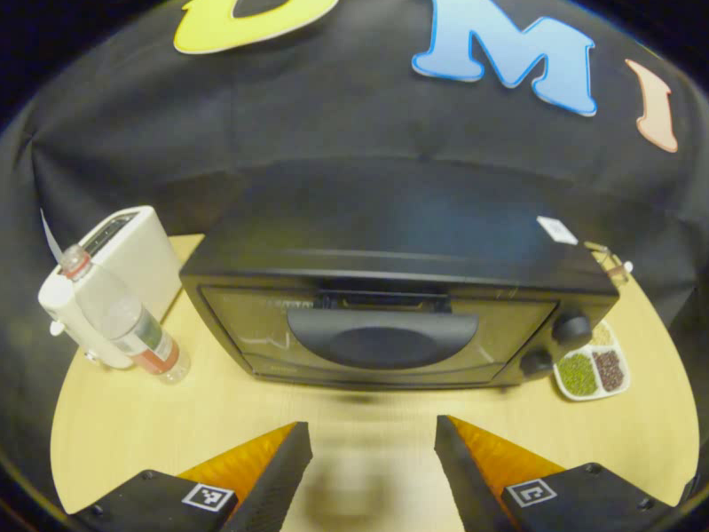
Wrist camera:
(1) How far off is the white toaster from whoever took this picture (cm)? Leave out the unit.
Solution: 27.7
(2) In the real world, how long is the curved handle (cm)? Leave out the unit.
Solution: 9.8
(3) what is distance of the curved handle to the camera
Use cm. Leave out the unit.
Solution: 15.4
